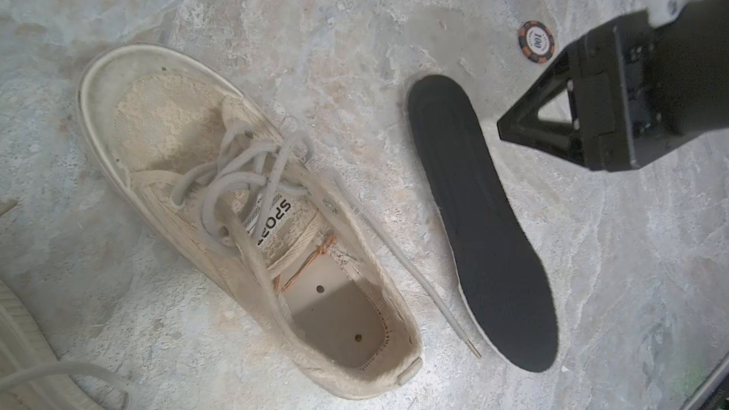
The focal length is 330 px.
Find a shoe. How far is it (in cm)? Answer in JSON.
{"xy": [190, 152], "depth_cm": 19.6}
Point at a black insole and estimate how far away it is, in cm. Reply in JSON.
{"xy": [501, 272], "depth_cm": 27.5}
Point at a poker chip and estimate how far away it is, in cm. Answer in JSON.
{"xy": [537, 43], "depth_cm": 31.5}
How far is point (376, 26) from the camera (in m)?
0.273
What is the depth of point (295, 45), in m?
0.252
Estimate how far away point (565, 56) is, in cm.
20.5
